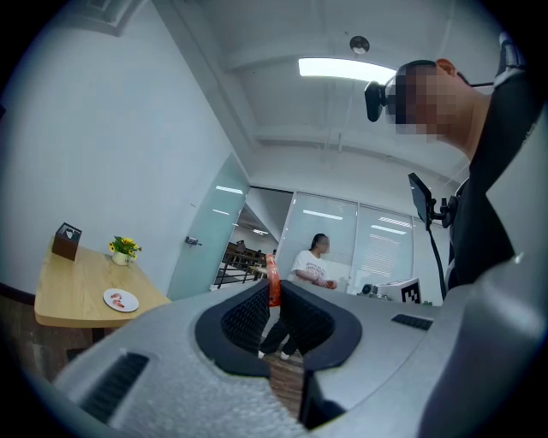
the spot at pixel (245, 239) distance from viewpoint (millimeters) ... 4779
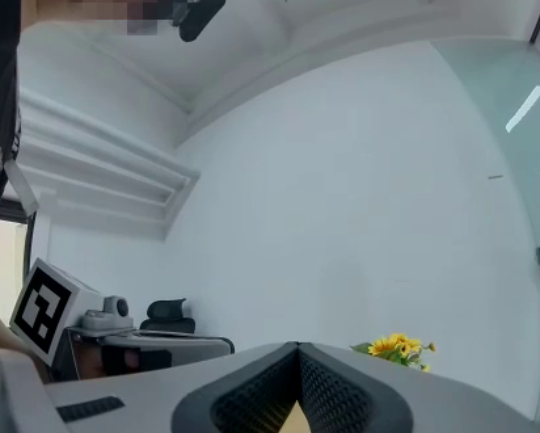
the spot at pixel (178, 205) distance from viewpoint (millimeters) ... 1704
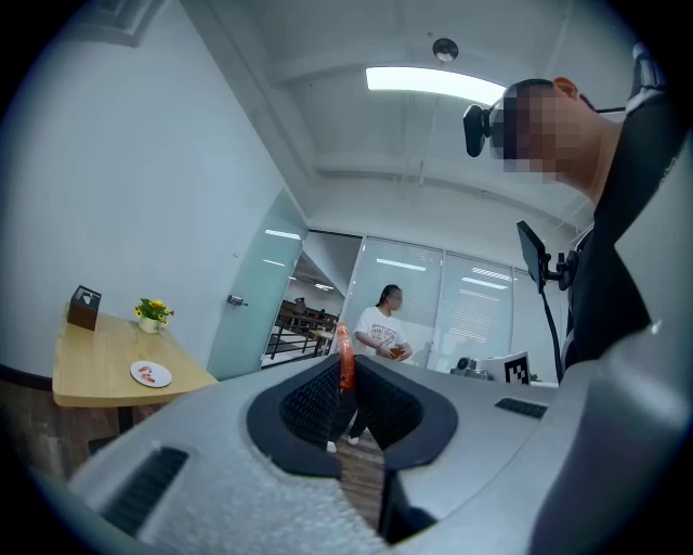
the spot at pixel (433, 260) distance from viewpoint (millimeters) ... 1986
